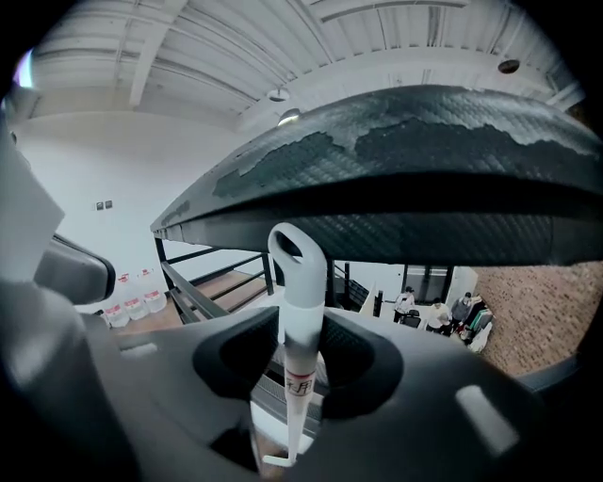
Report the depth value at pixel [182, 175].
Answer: 5.3 feet.
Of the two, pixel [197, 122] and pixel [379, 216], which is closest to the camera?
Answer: Pixel [379, 216].
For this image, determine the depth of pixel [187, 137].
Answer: 5.1 feet.
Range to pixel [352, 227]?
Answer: 0.2 feet.
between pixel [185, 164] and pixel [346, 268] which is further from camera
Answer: Pixel [346, 268].
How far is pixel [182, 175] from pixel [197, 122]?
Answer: 3.1 feet.
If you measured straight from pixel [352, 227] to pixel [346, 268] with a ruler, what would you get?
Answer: 14.4 feet.
